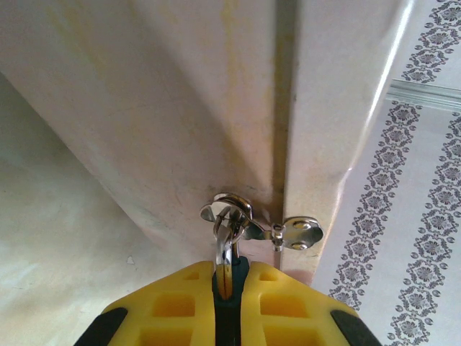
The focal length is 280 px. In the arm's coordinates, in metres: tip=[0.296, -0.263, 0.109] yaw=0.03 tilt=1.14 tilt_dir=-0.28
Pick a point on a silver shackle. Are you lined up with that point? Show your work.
Silver shackle: pixel (225, 249)
Where the gripper would land, going straight down: (39, 190)
Gap right in the picture ~ -0.002 m
Gap up in the picture ~ 0.021 m (measured in the arm's xy plane; from this camera angle, the point appears below the landing spot)
Picture right, in the arm's axes = (cos(yaw), sin(yaw)) = (cos(0.03), sin(0.03)) = (1.000, 0.030)
Picture up, in the arm's axes = (-sin(yaw), cos(yaw)) = (-0.030, 1.000)
Move = gap right * picture right + gap up * picture up = -0.002 * (1.000, 0.030) + 0.021 * (-0.030, 1.000) = (-0.003, 0.021) m
Goal = tip + move = (0.296, -0.263) + (-0.003, 0.021) = (0.293, -0.242) m
Length of the move = sqrt((-0.003)**2 + 0.021**2) = 0.021 m
Lined up (within 0.02 m)? 0.021 >= 0.02, so no
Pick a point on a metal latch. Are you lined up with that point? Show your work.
Metal latch: pixel (301, 232)
Where the gripper would land, going straight down: (39, 190)
Gap right in the picture ~ 0.013 m
Gap up in the picture ~ 0.021 m (measured in the arm's xy plane; from this camera angle, the point appears below the landing spot)
Picture right, in the arm's axes = (cos(yaw), sin(yaw)) = (cos(0.03), sin(0.03)) = (1.000, 0.030)
Picture up, in the arm's axes = (-sin(yaw), cos(yaw)) = (-0.030, 1.000)
Move = gap right * picture right + gap up * picture up = 0.013 * (1.000, 0.030) + 0.021 * (-0.030, 1.000) = (0.012, 0.021) m
Goal = tip + move = (0.296, -0.263) + (0.012, 0.021) = (0.308, -0.242) m
Length of the move = sqrt(0.012**2 + 0.021**2) = 0.024 m
Lined up (within 0.02 m)? 0.024 >= 0.02, so no
